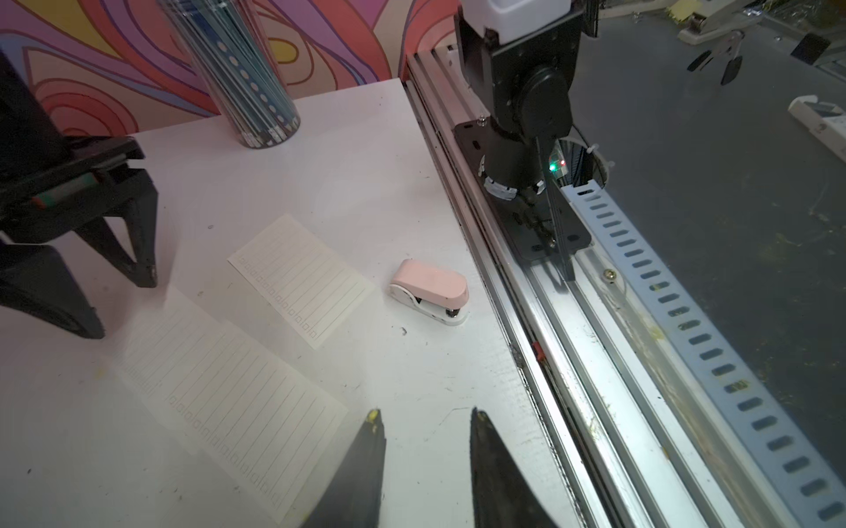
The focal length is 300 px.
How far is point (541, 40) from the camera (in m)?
0.187
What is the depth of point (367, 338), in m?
0.240
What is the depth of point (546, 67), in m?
0.196
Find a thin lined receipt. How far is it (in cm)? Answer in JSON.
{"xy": [298, 273], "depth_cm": 27.6}
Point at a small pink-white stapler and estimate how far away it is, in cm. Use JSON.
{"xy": [427, 288], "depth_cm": 22.1}
